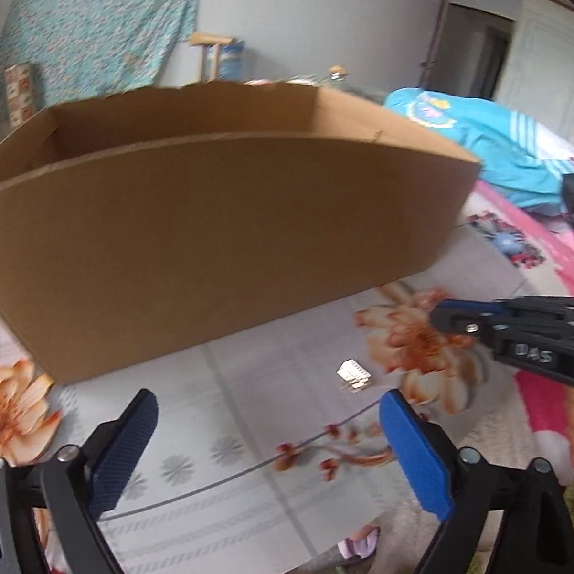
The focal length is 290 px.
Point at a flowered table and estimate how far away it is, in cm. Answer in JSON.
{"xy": [246, 510], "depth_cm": 10.7}
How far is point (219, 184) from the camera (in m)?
0.088
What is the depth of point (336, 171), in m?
0.104
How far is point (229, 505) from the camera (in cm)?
10.8
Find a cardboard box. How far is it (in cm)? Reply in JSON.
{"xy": [217, 223], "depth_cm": 10.1}
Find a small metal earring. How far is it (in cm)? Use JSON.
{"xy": [354, 374], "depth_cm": 15.8}
